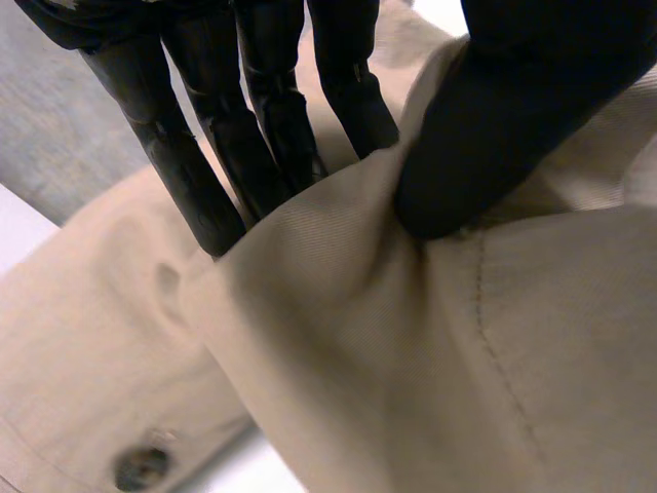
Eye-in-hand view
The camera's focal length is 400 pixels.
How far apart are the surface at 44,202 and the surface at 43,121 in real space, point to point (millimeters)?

114 mm

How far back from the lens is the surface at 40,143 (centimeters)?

54 cm

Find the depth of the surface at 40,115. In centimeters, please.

53 cm

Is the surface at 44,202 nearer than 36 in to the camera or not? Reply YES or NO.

YES

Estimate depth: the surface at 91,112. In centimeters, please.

54 cm

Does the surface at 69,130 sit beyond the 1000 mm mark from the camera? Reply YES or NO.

NO

